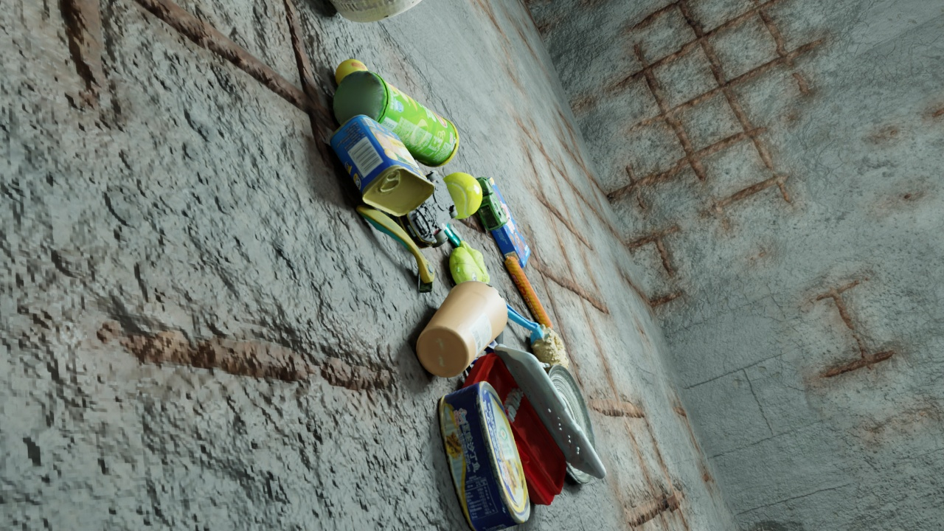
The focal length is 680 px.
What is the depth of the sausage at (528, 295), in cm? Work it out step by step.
Edges: (508, 255), (547, 327)
Physical size parallel to the image plane ≈ 14.0 cm
Size in the image = √((547 - 508)² + (327 - 255)²) = 82 px
Depth = focal length × physical size / size in the image = 680 × 14.0 / 82 = 116.1 cm
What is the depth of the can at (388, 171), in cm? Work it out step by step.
Edges: (347, 120), (412, 210)
Physical size parallel to the image plane ≈ 12.2 cm
Size in the image = √((412 - 347)² + (210 - 120)²) = 111 px
Depth = focal length × physical size / size in the image = 680 × 12.2 / 111 = 74.7 cm
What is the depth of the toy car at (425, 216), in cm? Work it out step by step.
Edges: (447, 187), (414, 241)
Physical size parallel to the image plane ≈ 7.9 cm
Size in the image = √((447 - 414)² + (241 - 187)²) = 63 px
Depth = focal length × physical size / size in the image = 680 × 7.9 / 63 = 85.3 cm
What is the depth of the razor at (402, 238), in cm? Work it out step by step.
Edges: (365, 205), (431, 290)
Physical size parallel to the image plane ≈ 11.9 cm
Size in the image = √((431 - 365)² + (290 - 205)²) = 108 px
Depth = focal length × physical size / size in the image = 680 × 11.9 / 108 = 74.9 cm
